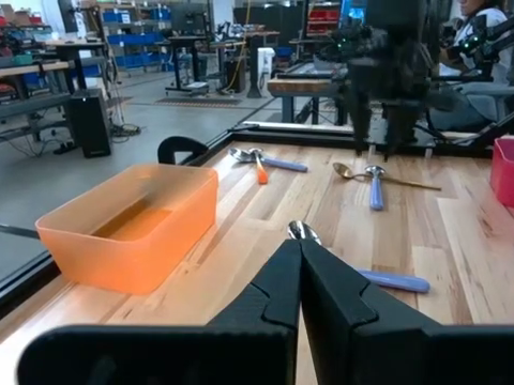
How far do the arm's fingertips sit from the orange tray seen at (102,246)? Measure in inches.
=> 10.2
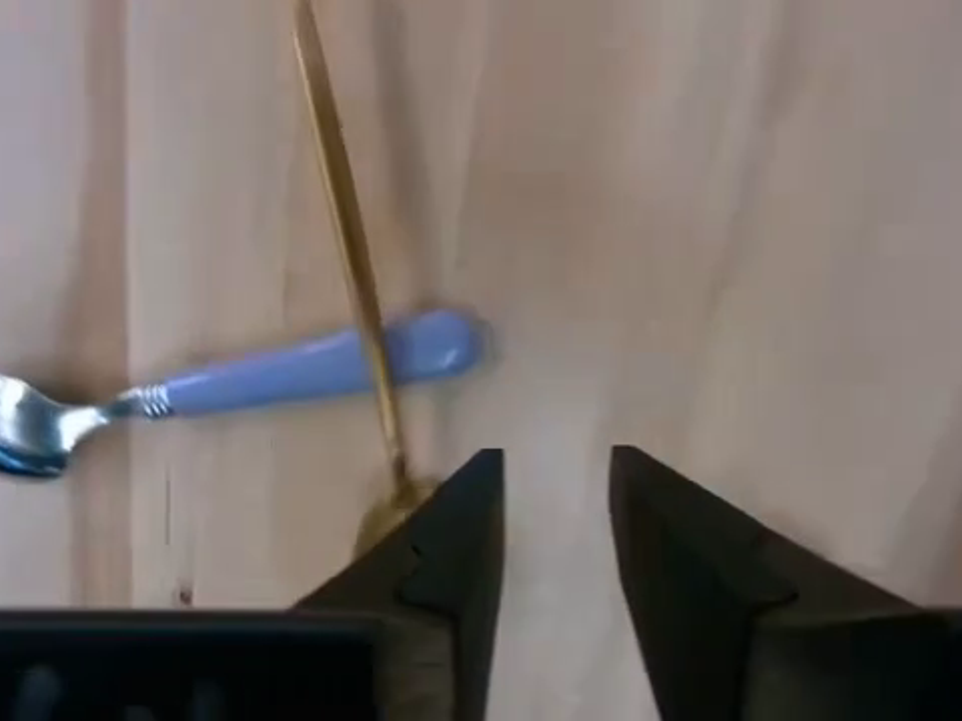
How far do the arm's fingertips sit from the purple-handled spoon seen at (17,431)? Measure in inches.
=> 6.6
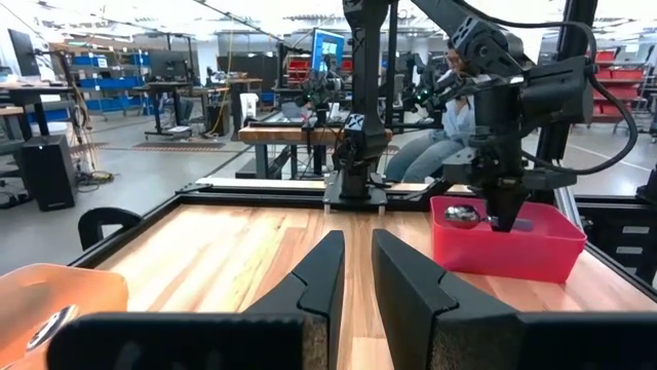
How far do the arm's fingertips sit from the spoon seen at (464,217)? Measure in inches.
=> 16.7
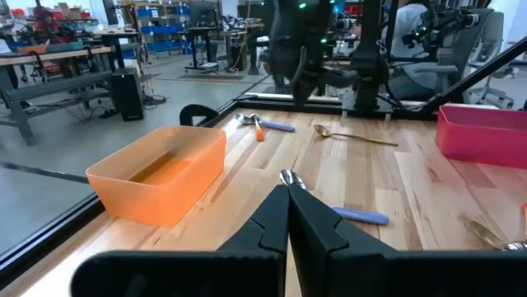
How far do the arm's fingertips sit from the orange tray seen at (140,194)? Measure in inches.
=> 10.2
